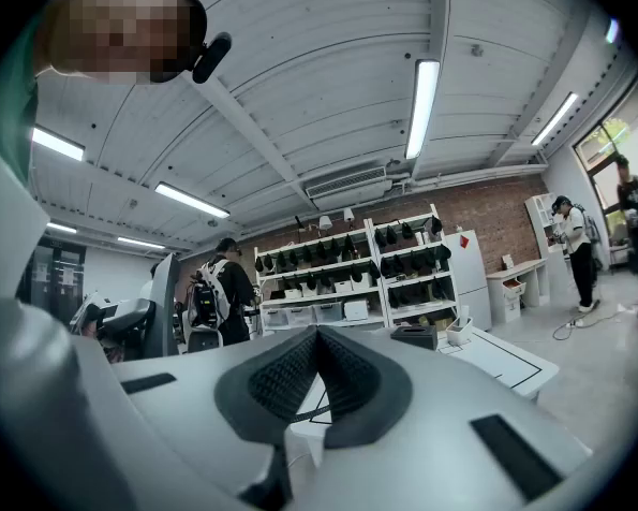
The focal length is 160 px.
The distance from the camera to the point at (448, 191) is 261 centimetres.
Straight-line distance, the point at (371, 201) to the point at (190, 118): 308 centimetres.
The vector from the point at (202, 245) to the point at (377, 209) has a length of 532 centimetres.
From the viewpoint of this photo, the point at (190, 118) is 111 centimetres away.
Relative to the camera, the point at (202, 245) sits at a depth of 466 centimetres.
